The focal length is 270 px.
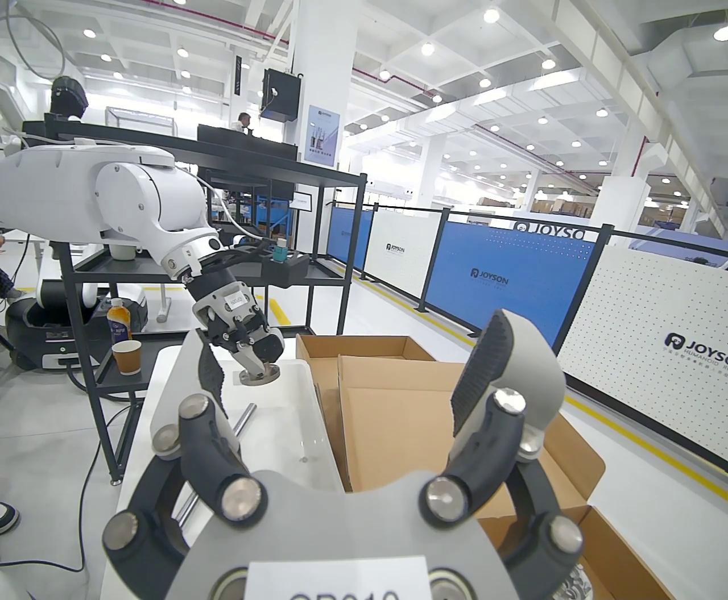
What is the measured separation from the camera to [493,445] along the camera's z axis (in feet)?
0.210

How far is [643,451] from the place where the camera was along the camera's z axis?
1193 mm

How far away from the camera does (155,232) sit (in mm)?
294

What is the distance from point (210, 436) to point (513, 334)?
0.297 feet

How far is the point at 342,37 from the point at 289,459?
290.6cm

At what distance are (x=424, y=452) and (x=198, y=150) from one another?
774mm

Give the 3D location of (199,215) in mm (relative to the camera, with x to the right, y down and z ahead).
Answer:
(-205, -100, 354)

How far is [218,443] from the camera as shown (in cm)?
6.9

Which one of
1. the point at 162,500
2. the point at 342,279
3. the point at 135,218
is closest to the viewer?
the point at 162,500

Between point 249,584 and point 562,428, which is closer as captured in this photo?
point 249,584

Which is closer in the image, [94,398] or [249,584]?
[249,584]

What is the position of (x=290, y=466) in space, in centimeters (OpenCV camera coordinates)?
(-9.0, 24.3, 37.1)

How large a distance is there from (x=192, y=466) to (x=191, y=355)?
0.042 m

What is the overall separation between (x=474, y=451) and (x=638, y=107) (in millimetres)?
4335

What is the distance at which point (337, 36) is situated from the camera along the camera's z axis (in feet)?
6.922

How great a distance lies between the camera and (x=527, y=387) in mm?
75

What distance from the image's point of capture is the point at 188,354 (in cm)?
9.6

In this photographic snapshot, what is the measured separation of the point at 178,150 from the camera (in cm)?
63.3

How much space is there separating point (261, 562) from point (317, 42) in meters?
2.889

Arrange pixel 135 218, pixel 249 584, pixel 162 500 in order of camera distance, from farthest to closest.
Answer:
pixel 135 218
pixel 162 500
pixel 249 584

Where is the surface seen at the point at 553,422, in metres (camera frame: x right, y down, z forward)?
(0.292, 0.194, 0.385)

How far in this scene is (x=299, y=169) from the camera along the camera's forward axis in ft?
2.515

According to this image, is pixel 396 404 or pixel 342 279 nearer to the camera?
pixel 396 404
